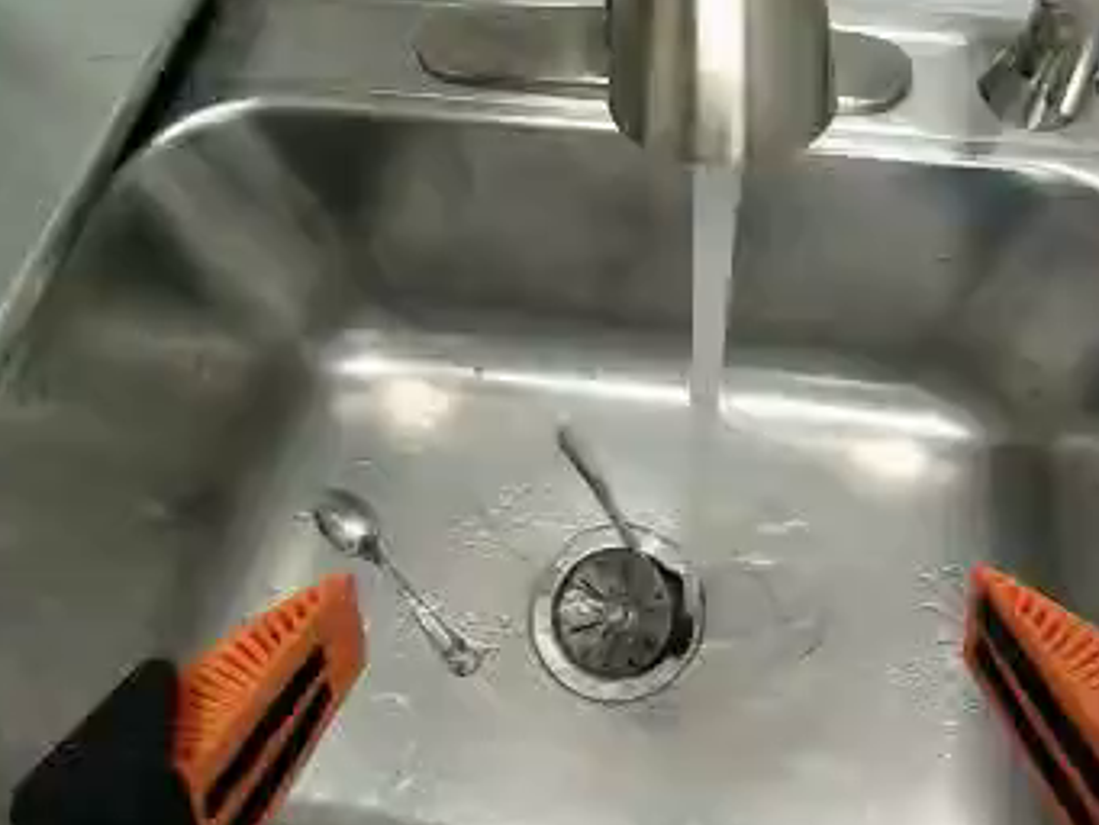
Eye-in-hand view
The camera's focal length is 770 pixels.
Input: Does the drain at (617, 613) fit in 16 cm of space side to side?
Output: Yes
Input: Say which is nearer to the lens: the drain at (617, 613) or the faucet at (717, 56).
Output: The faucet
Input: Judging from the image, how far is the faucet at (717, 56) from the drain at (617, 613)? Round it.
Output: 16 in
